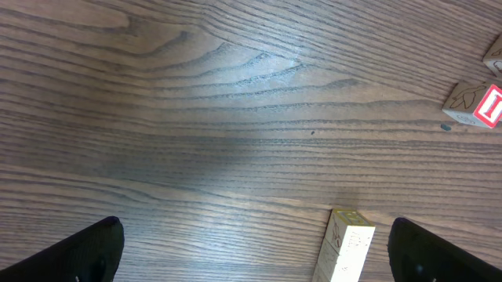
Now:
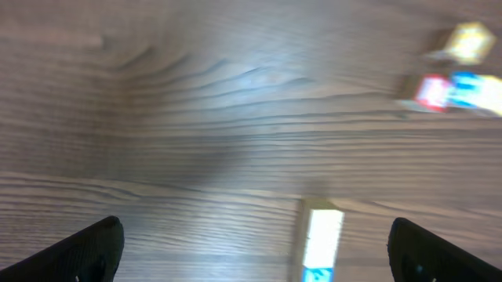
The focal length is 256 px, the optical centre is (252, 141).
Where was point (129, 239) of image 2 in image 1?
[144, 244]
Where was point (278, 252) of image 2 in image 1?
[301, 263]
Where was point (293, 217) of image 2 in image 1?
[320, 228]
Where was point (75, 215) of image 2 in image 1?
[87, 216]
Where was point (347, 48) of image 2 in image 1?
[399, 50]
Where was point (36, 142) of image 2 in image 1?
[47, 134]
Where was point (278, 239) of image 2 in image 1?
[301, 250]
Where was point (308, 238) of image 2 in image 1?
[337, 253]
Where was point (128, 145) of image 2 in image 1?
[150, 143]
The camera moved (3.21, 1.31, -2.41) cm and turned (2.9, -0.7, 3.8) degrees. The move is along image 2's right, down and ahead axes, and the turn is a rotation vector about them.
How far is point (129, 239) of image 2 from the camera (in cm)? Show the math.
Same point in image 1: (144, 244)
Lens distortion: small
Without the rotation = (144, 244) rotated by (-2.9, 0.7, -3.8) degrees = (153, 266)
Disparity in y = 266 − 239 = 27 px
Pixels from centre = 266 − 141 = 125 px
Depth = (focal length × move down − pixels from centre × move ahead) / disparity = (256 × 1.31 − 125 × (-2.41)) / 27 = (335.36 − (-301.25)) / 27 = 636.61 / 27 = 23.6 cm
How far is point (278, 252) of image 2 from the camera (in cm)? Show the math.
Same point in image 1: (301, 263)
Lens distortion: small
Without the rotation = (301, 263) rotated by (-2.9, 0.7, -3.8) degrees = (314, 276)
Disparity in x = 314 − 278 = 36 px
Pixels from centre = 314 − 252 = 62 px
Depth = (focal length × move right − pixels from centre × move ahead) / disparity = (256 × 3.21 − 62 × (-2.41)) / 36 = (821.76 − (-149.42)) / 36 = 971.18 / 36 = 27.0 cm
